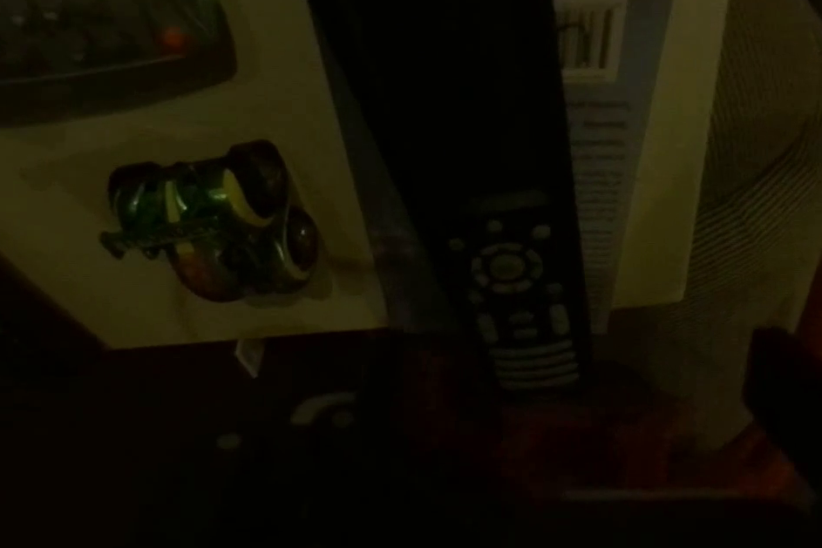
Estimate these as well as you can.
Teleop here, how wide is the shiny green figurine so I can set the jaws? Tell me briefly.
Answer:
The shiny green figurine: about 7.9 centimetres.
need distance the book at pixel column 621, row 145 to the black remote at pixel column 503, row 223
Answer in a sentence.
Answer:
I get 5.0 centimetres.
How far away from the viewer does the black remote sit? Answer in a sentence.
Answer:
I'd estimate 21.3 centimetres.
